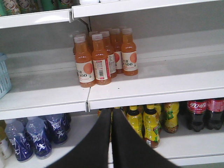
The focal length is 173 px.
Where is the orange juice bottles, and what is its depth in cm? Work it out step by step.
Pixel: (101, 58)
Edges: (96, 33), (103, 84)
Apparent size = √((103 - 96)² + (84 - 33)²) = 51 px
Actual size ≈ 19.9 cm
Distance = focal length · actual size / apparent size = 173 · 19.9 / 51 = 67.5 cm
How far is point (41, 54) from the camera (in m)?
0.885
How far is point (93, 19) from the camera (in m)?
0.830
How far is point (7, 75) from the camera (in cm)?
73.1
